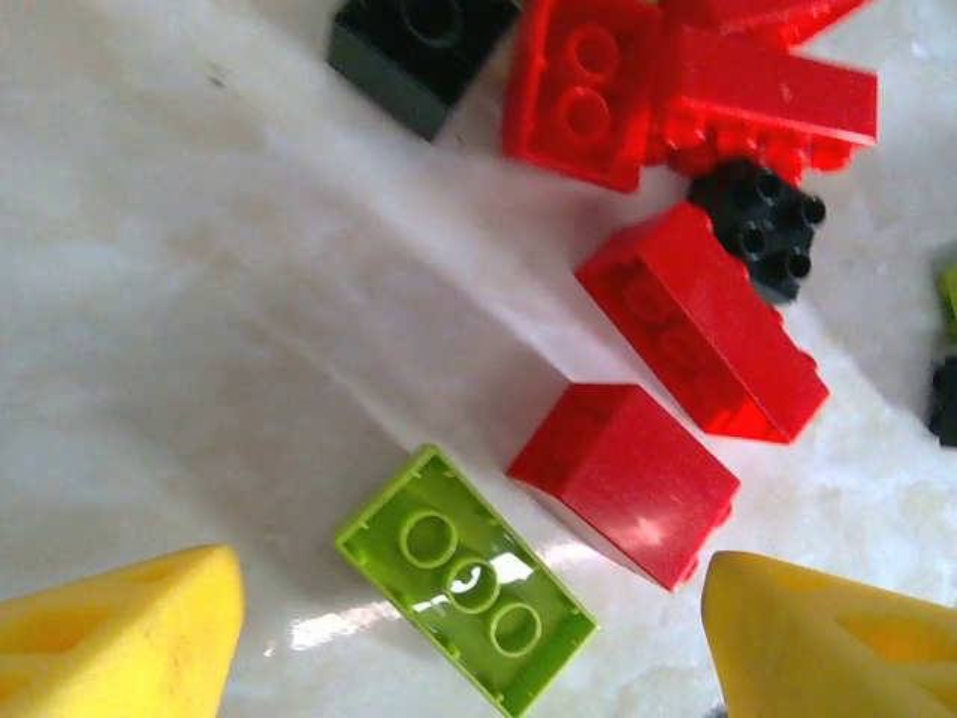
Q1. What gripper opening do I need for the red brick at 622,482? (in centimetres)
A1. 3.2 cm.

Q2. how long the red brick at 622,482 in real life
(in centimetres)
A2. 4.7 cm.

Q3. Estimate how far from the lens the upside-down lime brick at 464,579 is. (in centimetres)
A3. 14.2 cm.

